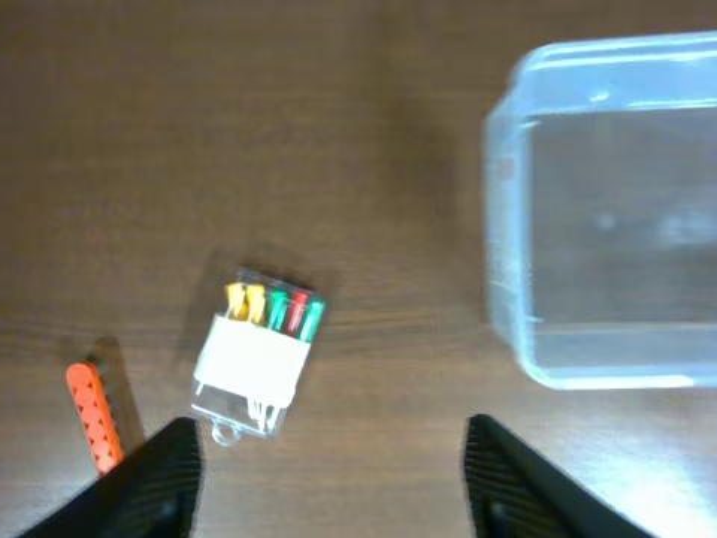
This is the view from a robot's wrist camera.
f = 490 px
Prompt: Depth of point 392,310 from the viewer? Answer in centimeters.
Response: 36.4cm

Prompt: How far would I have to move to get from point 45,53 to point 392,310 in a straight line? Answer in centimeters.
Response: 32.1cm

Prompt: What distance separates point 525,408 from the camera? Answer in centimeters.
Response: 37.1cm

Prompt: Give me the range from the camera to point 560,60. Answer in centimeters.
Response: 26.2cm

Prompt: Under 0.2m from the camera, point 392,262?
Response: No

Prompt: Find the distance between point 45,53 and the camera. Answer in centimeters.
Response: 34.8cm

